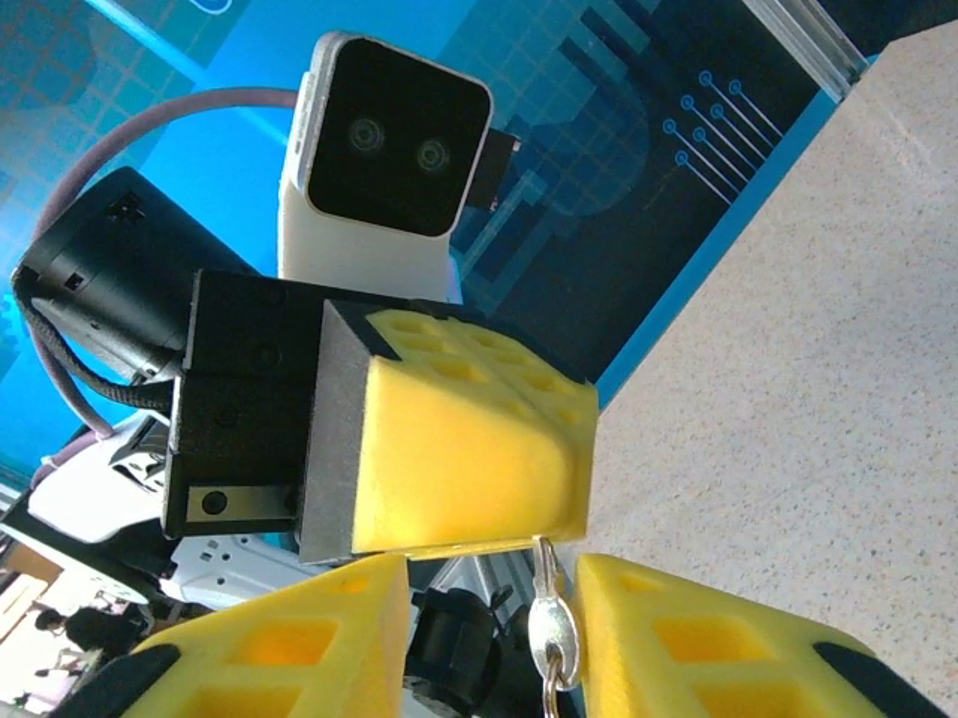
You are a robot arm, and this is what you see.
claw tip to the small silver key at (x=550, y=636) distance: 12 mm
